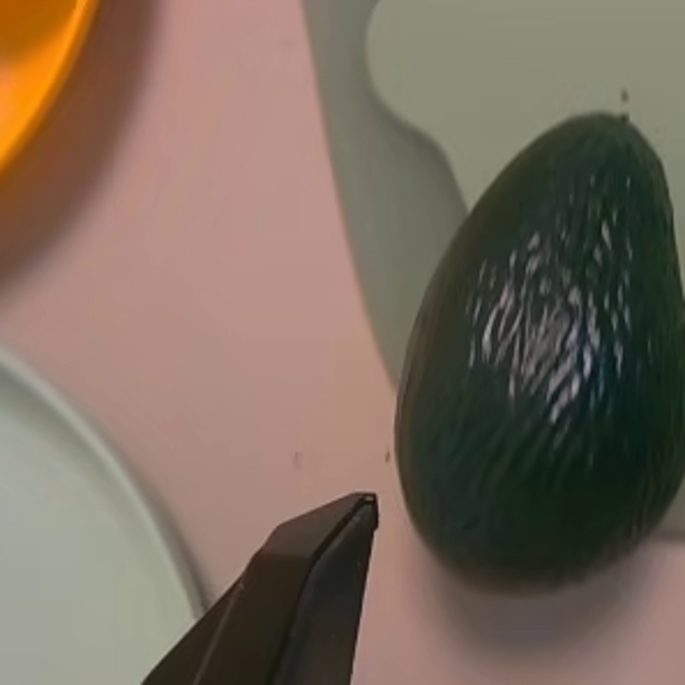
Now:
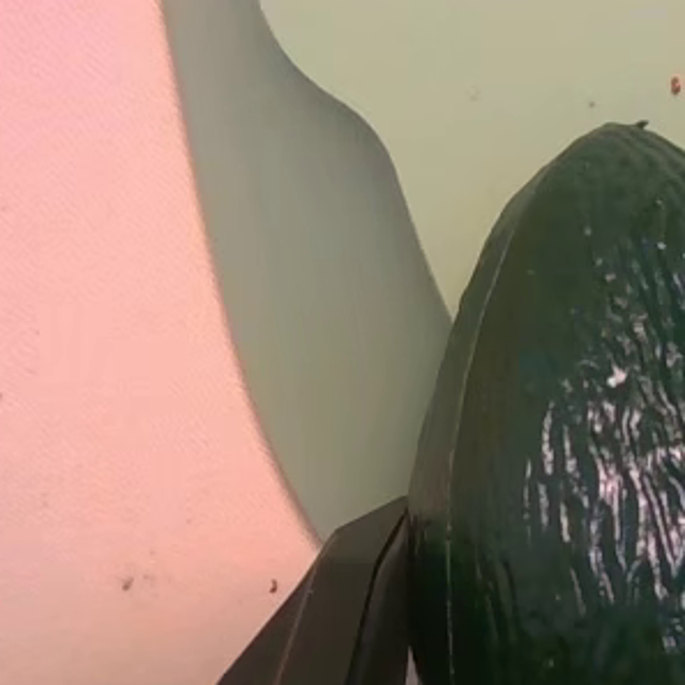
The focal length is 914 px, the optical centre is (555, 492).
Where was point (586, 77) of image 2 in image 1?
[569, 98]
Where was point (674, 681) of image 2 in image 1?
[571, 407]
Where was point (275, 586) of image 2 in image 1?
[389, 455]
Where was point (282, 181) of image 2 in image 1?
[386, 185]
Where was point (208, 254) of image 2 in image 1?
[344, 235]
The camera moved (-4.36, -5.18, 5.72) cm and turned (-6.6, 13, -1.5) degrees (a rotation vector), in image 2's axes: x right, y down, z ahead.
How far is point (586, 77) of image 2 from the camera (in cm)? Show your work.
In image 1: (569, 98)
Lens distortion: small
Corrected for the turn = (569, 98) rotated by (6.6, -13, 1.5) degrees = (366, -47)
Disparity in x = 366 - 586 = -220 px
Pixels from centre = 366 - 555 = -189 px
Depth = (focal length × move right - pixels from centre × move ahead) / disparity = (914 × (-4.36) - (-189) × 5.72) / (-220) = (-3985.04 - (-1081.08)) / (-220) = -2903.96 / (-220) = 13.2 cm
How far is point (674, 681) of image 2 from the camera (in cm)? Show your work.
In image 1: (571, 407)
Lens distortion: small
Corrected for the turn = (571, 407) rotated by (6.6, -13, 1.5) degrees = (363, 293)
Disparity in y = 293 - 681 = -388 px
Pixels from centre = 293 - 492 = -199 px
Depth = (focal length × move down - pixels from centre × move ahead) / disparity = (914 × (-5.18) - (-199) × 5.72) / (-388) = (-4734.52 - (-1138.28)) / (-388) = -3596.24 / (-388) = 9.3 cm
